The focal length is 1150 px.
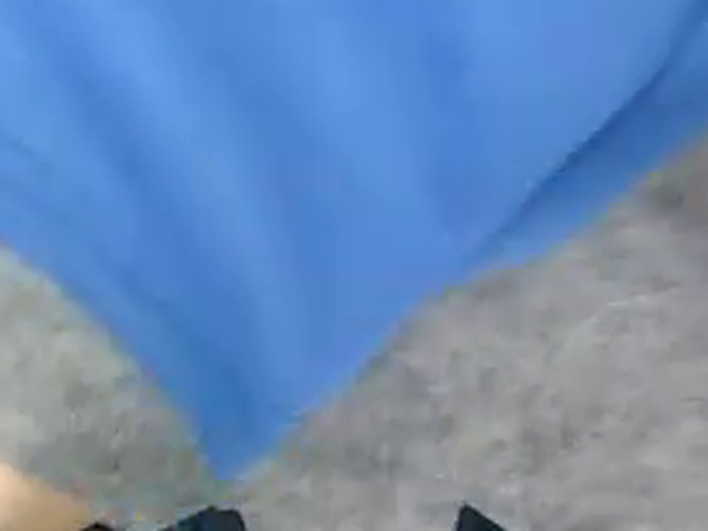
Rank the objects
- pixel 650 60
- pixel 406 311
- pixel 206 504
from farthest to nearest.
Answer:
pixel 206 504
pixel 406 311
pixel 650 60

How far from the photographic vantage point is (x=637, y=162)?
0.17 m

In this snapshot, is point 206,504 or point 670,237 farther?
point 206,504

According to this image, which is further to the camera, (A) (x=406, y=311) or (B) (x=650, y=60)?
(A) (x=406, y=311)

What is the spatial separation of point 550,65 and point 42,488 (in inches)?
4.86

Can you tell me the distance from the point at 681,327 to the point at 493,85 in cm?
5.0

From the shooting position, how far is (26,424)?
0.21 metres

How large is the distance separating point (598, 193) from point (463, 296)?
0.089 feet

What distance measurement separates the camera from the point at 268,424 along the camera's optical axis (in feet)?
0.66

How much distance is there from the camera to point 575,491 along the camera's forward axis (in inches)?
7.94

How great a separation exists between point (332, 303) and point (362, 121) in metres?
0.03

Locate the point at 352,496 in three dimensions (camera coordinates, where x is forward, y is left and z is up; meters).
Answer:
(0.207, 0.000, -0.042)

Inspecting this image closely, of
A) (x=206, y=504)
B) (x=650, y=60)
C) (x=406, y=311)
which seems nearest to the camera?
(x=650, y=60)

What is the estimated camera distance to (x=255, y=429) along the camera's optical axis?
0.662 feet

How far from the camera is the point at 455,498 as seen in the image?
205mm

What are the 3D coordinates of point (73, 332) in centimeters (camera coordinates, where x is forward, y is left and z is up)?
(19.7, 4.8, -1.1)

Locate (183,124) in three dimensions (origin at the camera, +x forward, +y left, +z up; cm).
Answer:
(17.7, 2.6, 2.1)

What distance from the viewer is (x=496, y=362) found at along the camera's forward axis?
19.1cm

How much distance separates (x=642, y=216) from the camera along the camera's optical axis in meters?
0.18

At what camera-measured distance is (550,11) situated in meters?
0.16

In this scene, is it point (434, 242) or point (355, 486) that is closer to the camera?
point (434, 242)

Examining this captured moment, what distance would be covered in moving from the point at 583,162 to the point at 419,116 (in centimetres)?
2.5
